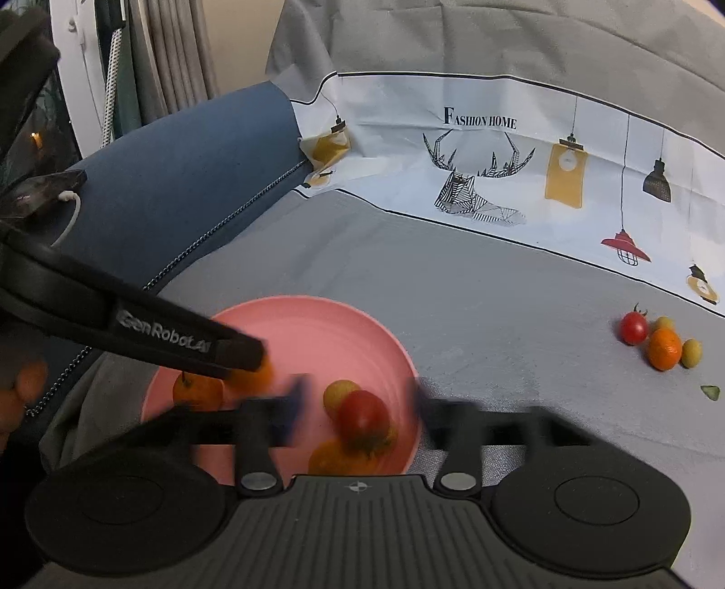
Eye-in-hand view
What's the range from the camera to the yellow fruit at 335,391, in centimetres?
Its depth is about 21.5 cm.
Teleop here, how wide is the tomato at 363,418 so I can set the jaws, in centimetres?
About 3.1 cm, judging by the image.
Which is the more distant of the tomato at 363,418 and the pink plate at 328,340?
The pink plate, by depth.
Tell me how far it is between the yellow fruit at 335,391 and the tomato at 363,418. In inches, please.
Just about 1.6 in.
